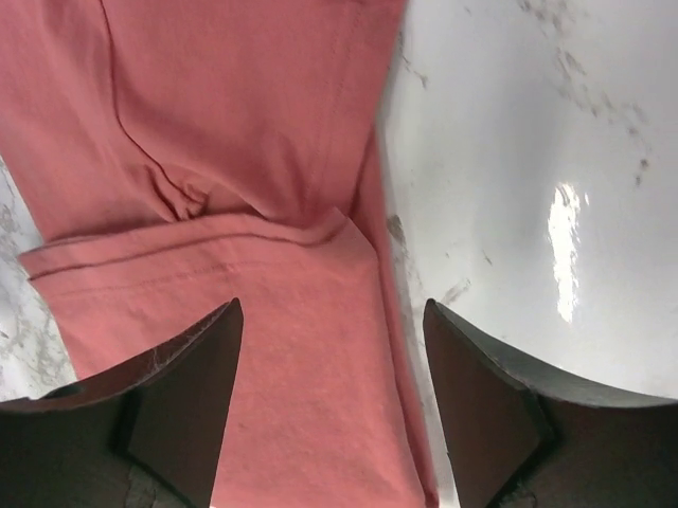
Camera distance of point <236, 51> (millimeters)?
181mm

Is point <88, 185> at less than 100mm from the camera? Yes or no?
no

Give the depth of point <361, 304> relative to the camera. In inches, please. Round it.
7in

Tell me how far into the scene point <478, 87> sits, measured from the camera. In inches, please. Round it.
6in

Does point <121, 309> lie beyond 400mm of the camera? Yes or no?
no

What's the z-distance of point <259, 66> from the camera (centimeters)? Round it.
18cm

